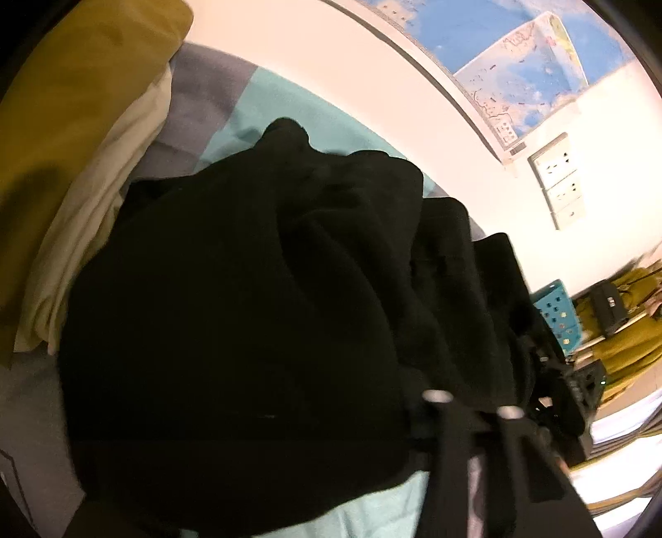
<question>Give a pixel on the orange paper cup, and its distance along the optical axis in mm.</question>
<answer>I don't see any orange paper cup in this image.</answer>
